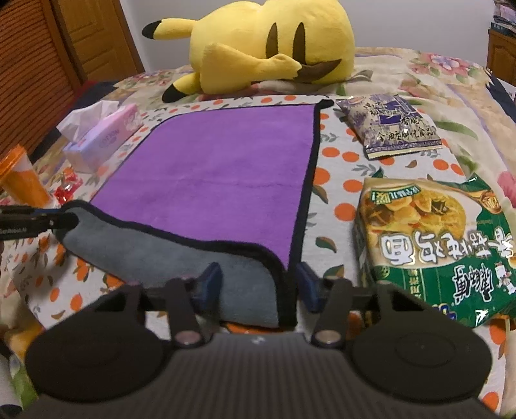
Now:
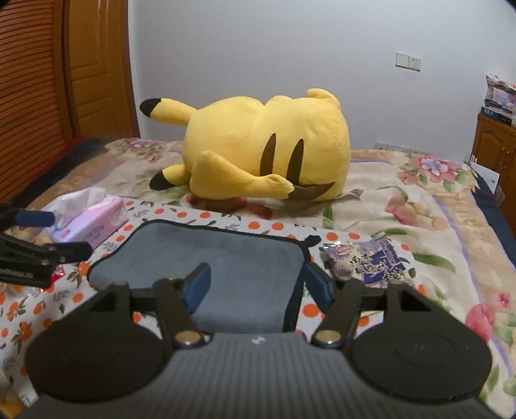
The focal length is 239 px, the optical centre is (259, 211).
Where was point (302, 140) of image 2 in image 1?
[302, 23]
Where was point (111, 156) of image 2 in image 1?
[122, 90]
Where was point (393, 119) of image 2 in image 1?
[402, 30]
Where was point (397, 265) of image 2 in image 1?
[413, 113]
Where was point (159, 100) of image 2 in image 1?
[159, 21]
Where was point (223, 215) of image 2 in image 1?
[235, 99]
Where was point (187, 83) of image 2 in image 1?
hidden
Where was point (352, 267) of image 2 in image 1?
[367, 111]
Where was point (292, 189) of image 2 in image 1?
[300, 66]
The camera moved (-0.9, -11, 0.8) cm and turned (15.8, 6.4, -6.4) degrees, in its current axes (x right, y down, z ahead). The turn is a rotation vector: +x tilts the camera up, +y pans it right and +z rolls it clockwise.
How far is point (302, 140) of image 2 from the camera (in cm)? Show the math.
Match in image 1: (302, 23)
Lens distortion: too large to triangulate
Depth ≈ 44.1 cm
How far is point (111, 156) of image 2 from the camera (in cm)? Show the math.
Match in image 1: (122, 90)
Lens distortion: too large to triangulate
Depth ≈ 75.6 cm
